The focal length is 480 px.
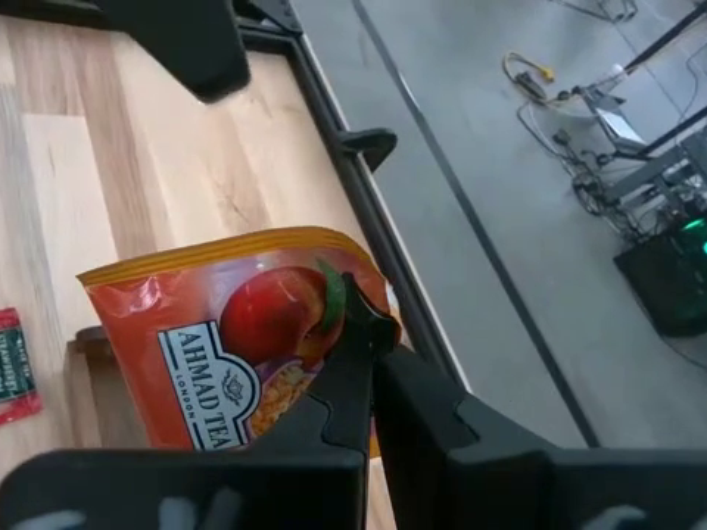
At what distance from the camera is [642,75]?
3.352 meters

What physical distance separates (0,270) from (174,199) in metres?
0.132

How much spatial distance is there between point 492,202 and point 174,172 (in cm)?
199.1

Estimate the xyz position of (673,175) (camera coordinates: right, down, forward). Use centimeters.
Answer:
(171.8, -47.9, 266.9)

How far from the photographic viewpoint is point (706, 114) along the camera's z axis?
107.58 inches

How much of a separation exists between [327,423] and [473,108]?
270.1 cm

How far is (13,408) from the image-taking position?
25.6cm

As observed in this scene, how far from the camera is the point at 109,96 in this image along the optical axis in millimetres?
390

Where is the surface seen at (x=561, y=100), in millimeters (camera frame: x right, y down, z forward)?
(1304, -1031, 3084)

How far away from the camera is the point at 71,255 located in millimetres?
314

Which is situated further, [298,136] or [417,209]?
[417,209]

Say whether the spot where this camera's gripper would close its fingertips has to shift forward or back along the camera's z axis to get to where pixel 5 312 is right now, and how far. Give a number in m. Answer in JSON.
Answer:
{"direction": "forward", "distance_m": 0.164}

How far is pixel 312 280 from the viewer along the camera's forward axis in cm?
10.7

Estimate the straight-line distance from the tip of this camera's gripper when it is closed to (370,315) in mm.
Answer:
9

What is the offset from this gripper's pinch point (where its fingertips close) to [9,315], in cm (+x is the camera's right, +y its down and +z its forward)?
(-21.0, 1.2, 16.4)

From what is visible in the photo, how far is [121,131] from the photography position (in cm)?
38.0

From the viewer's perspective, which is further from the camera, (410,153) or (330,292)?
(410,153)

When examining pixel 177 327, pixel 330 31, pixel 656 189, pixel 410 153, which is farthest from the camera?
pixel 656 189

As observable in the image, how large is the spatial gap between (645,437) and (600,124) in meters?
2.025

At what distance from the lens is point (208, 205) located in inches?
15.44

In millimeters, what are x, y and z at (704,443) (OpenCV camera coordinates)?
(1503, 768, 2131)

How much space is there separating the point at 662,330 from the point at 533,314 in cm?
83.1

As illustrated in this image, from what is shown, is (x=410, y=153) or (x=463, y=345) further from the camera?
(x=410, y=153)

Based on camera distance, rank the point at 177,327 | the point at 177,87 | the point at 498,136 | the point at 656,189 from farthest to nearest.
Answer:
1. the point at 656,189
2. the point at 498,136
3. the point at 177,87
4. the point at 177,327

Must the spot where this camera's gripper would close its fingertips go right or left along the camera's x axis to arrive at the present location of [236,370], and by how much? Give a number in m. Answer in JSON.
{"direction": "left", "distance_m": 0.030}

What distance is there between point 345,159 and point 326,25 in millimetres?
2021

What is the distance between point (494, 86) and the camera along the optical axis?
278.6 centimetres
